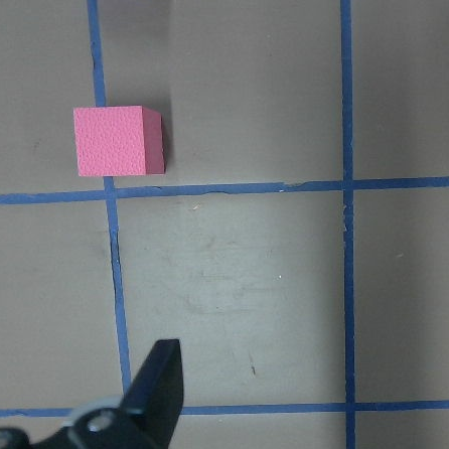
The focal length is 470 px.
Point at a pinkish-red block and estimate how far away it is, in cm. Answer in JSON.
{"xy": [118, 138], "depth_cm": 40.9}
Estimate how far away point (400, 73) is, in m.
0.451
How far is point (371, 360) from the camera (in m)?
0.499
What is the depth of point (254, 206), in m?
0.476
